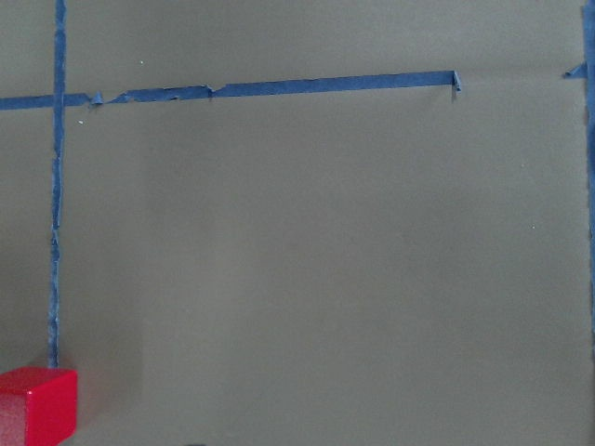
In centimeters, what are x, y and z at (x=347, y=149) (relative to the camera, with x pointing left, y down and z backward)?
(-3.5, -5.3, -31.3)

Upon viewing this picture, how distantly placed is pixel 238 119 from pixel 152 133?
6.9 centimetres

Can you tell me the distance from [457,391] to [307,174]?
0.185 meters

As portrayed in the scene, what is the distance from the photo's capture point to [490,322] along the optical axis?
295mm

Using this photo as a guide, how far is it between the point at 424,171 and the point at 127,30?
0.256 m

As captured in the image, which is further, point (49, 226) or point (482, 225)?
point (49, 226)

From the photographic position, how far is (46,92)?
13.75 inches

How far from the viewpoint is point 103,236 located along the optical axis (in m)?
0.337

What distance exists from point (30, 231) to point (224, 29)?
0.735 ft

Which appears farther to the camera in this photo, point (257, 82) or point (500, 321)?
point (257, 82)

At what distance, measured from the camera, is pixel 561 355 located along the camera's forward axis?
0.288 meters

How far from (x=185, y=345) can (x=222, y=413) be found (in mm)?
57

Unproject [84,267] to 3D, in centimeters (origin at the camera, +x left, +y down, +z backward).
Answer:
(16.9, 3.6, -33.8)

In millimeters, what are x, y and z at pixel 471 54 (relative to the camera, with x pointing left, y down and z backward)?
(-122, -118, -303)

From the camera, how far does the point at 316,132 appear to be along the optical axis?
0.317m

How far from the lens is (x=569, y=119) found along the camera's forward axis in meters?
0.293

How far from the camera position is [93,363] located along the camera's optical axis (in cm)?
33.4

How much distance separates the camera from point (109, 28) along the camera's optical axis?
0.344 metres

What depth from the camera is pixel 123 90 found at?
340 mm

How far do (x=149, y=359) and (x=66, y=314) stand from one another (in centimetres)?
7.7
